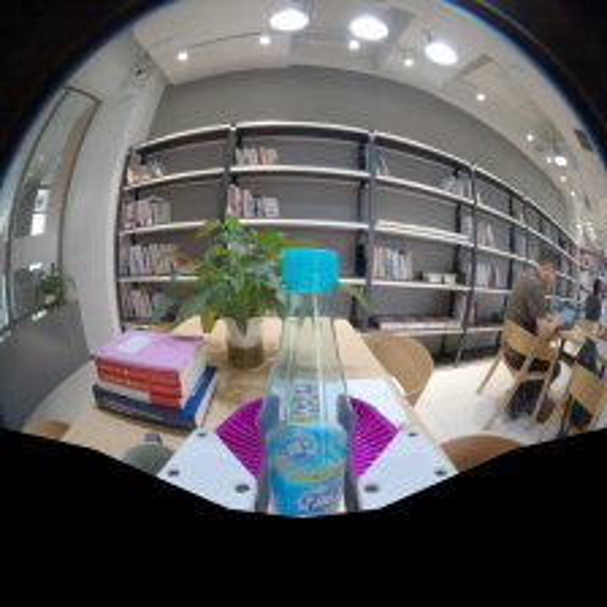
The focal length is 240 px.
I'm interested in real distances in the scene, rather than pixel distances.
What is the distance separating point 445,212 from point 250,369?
2.318m

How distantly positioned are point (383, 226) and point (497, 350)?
2.287 metres

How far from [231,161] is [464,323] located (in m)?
2.471

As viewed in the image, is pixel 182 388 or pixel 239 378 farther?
pixel 239 378

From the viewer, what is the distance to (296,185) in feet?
6.007

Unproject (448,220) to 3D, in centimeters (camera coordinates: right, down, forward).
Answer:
(144.2, -82.1, 195.0)

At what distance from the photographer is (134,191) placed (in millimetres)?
1643

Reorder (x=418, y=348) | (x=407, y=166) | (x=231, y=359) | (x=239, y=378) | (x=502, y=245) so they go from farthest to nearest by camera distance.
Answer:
(x=502, y=245)
(x=407, y=166)
(x=418, y=348)
(x=231, y=359)
(x=239, y=378)

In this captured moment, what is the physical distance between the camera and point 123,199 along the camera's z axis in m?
1.482

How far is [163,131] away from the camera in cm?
155.8

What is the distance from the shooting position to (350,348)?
72.1cm

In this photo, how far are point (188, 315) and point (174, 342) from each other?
6.2 centimetres

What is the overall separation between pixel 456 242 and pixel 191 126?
107.13 inches

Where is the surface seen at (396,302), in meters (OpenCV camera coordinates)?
(0.878, -0.007, 2.136)

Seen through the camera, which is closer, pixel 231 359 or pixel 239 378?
pixel 239 378

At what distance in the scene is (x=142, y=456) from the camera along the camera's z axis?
17.7 cm

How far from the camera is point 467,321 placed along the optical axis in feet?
6.142

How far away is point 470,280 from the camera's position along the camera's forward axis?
1.863m

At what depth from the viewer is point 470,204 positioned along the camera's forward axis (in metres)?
1.688

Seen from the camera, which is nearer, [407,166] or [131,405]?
[131,405]

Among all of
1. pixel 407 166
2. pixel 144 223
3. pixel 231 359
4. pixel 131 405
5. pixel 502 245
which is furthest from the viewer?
pixel 502 245

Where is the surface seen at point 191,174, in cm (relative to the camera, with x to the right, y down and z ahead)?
(-88.4, -99.8, 149.2)

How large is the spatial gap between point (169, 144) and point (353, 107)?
1.782m
